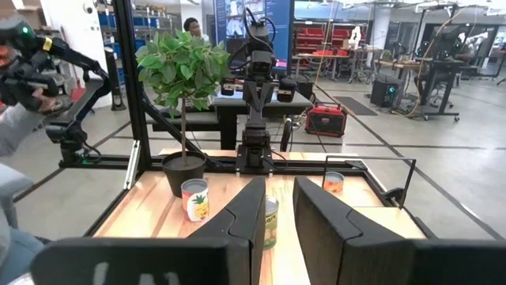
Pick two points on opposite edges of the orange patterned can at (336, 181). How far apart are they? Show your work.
Real size ≈ 5.9 cm
Edge pixels: (324, 180), (343, 183)
Size in the image = √((343 − 324)² + (183 − 180)²) = 19 px
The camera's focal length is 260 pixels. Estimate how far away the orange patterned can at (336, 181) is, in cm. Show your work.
Depth = focal length × real size / size in the image = 260 × 5.9 / 19 = 80.7 cm
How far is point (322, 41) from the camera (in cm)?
493.5
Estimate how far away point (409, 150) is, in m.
3.338
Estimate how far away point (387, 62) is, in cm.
474.7
